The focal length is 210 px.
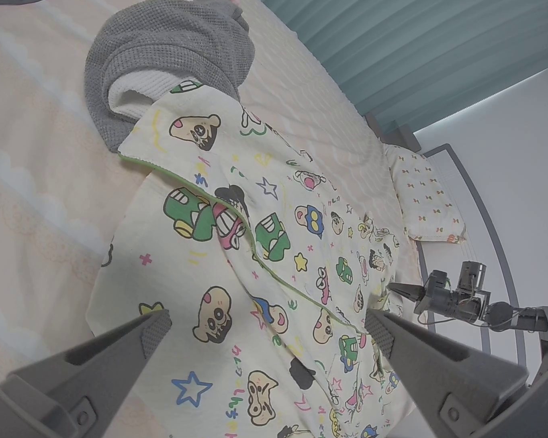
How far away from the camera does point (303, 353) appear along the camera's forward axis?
201 millimetres

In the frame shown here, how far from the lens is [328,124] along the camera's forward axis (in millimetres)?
540

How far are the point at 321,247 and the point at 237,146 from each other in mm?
165

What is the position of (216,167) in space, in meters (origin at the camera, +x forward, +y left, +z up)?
(0.167, 0.048, 0.043)

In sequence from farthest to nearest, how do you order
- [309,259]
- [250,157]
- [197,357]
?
[309,259], [250,157], [197,357]

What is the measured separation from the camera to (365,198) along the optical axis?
53.8 centimetres

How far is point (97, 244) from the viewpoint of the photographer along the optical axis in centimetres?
11.1

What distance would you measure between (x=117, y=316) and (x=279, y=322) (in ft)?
0.447

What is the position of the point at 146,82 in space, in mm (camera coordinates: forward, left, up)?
(117, 91, 98)

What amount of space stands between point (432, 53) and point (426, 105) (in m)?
0.443

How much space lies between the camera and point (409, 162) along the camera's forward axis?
111.5 cm

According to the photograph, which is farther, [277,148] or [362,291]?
[362,291]

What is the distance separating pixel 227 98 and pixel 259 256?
0.147m

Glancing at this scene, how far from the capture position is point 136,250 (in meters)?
0.125

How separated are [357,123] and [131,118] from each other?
104.2 cm

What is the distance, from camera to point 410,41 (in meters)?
0.919

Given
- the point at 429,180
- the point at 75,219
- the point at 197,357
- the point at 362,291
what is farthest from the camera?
the point at 429,180

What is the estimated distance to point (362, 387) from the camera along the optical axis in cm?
27.6

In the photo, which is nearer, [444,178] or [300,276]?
[300,276]

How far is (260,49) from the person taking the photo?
0.417 m

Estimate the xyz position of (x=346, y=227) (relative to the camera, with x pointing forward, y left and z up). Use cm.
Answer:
(37.3, -13.4, -1.5)

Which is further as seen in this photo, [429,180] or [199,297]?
[429,180]
